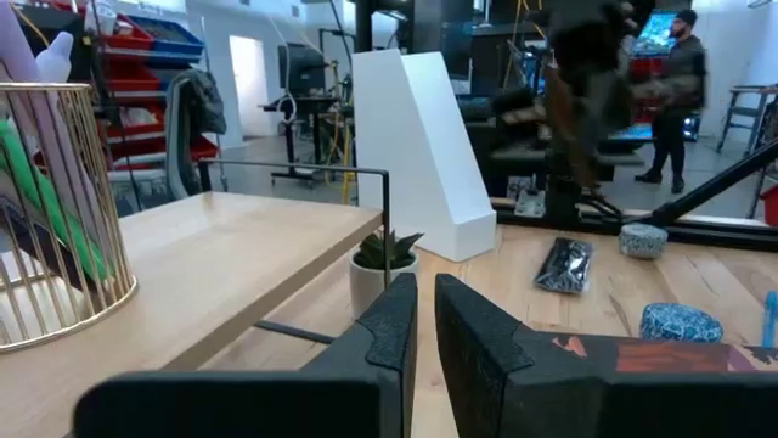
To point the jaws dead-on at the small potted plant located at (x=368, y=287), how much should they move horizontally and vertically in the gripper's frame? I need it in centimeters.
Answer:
Left: 3.5 cm, down: 14.3 cm.
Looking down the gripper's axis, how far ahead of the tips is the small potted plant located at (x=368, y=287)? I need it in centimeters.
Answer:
25.8 cm.
